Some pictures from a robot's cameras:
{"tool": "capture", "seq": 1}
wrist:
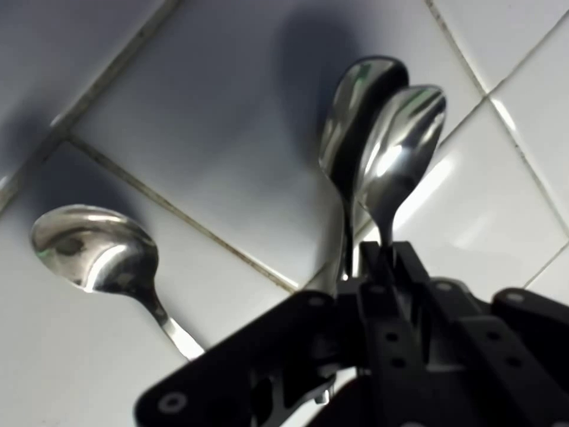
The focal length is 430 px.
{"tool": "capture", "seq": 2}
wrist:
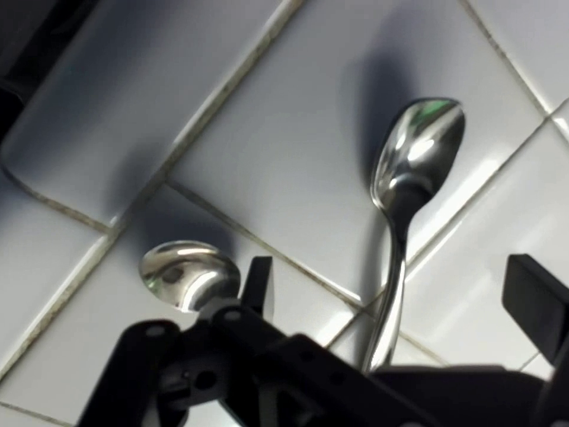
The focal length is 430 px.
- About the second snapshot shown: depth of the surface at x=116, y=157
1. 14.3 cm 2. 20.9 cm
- 1. 14.3 cm
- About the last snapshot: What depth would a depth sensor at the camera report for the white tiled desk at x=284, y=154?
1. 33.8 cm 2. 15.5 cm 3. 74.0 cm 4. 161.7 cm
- 2. 15.5 cm
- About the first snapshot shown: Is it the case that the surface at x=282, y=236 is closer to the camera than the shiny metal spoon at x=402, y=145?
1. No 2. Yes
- 1. No
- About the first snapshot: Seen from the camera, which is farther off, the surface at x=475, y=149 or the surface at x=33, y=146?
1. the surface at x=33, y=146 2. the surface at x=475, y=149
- 2. the surface at x=475, y=149
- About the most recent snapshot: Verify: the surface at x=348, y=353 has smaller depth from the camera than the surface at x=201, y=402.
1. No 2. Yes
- 1. No
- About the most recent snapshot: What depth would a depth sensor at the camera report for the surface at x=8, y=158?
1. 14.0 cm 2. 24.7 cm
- 1. 14.0 cm
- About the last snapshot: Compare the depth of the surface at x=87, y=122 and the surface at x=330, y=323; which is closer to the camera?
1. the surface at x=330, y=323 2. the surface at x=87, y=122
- 2. the surface at x=87, y=122
